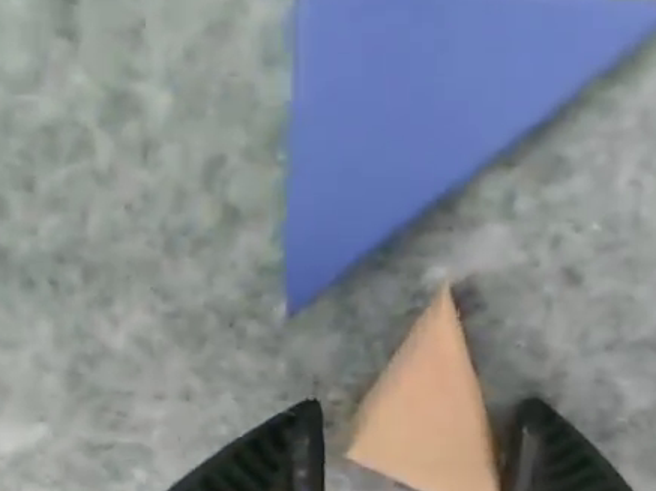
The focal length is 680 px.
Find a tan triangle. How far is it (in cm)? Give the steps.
Pixel: (424, 436)
Endpoints: (349, 447), (484, 406)
Apparent size = √((484 - 349)² + (447 - 406)²) = 141 px
True size ≈ 2.4 cm
Distance = focal length · true size / apparent size = 680 · 2.4 / 141 = 11.6 cm
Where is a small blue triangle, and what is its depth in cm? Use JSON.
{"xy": [424, 75], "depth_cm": 9.2}
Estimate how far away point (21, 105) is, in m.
0.103
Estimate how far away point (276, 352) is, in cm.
11.7
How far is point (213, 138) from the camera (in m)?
0.103
